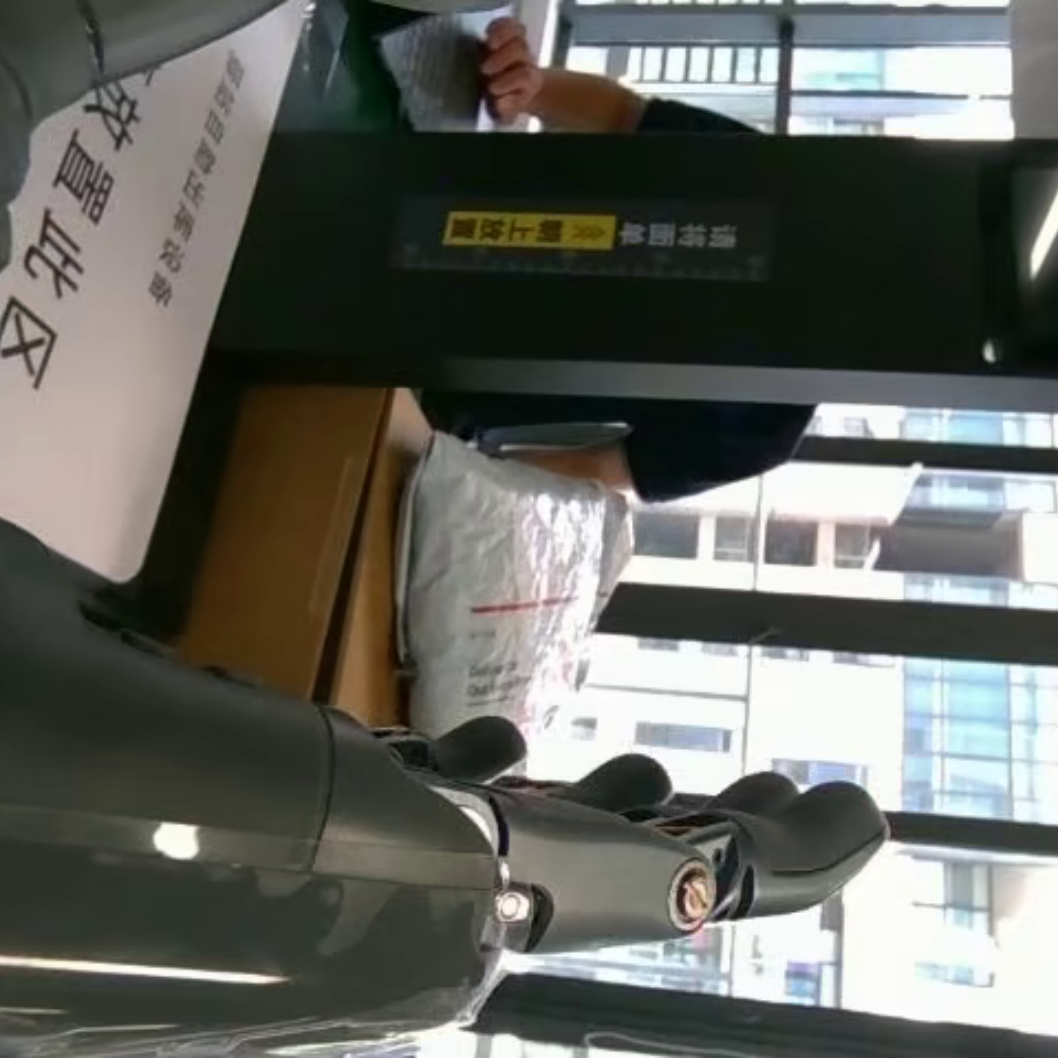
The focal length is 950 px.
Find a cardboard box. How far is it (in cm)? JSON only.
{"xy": [292, 600], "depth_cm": 51.5}
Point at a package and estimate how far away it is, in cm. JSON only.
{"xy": [512, 530], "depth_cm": 59.6}
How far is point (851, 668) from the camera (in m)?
3.254
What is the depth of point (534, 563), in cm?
62.3
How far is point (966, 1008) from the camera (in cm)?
287.2
